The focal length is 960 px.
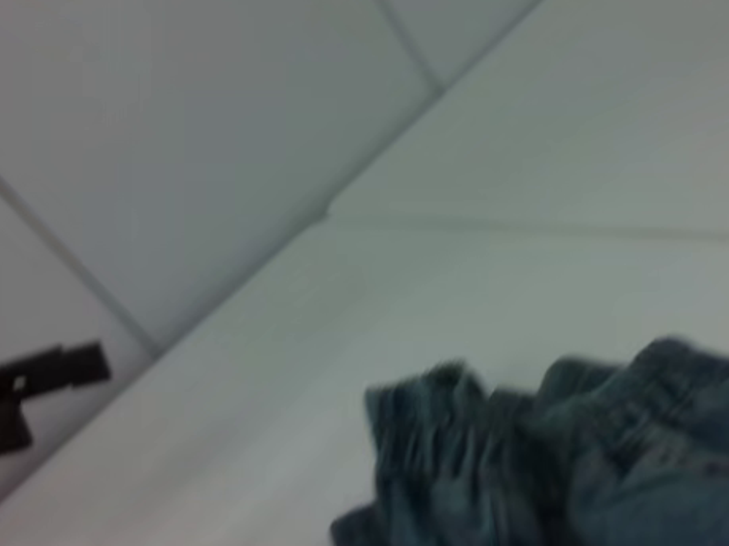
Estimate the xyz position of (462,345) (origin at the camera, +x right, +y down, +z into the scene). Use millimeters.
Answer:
(60, 44, 581)

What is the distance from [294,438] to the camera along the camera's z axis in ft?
1.99

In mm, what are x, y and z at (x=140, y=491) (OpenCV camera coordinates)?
(-151, 148, 666)

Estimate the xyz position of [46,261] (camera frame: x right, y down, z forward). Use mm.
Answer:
(-261, -10, 807)

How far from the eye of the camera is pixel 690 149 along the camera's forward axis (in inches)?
24.07

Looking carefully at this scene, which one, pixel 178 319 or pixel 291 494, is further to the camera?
pixel 178 319

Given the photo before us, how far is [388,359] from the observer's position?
24.34 inches

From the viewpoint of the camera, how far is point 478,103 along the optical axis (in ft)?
2.93

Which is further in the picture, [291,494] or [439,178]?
[439,178]

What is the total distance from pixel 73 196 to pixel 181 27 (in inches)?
6.79

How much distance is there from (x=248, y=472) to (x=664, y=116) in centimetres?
37.1

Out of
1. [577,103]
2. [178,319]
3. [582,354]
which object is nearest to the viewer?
[582,354]

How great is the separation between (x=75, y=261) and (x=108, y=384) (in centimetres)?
11.1

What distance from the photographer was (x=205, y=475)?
0.63m

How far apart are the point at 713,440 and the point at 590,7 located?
25.27 inches

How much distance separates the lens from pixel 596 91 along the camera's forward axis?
0.77 m

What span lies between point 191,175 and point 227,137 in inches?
1.91

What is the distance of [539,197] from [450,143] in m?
0.19

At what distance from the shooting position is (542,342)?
1.763 ft

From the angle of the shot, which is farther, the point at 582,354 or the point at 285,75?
the point at 285,75

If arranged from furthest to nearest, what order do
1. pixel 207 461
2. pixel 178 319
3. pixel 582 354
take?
pixel 178 319
pixel 207 461
pixel 582 354

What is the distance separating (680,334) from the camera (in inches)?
18.65

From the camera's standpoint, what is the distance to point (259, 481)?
59.0 cm
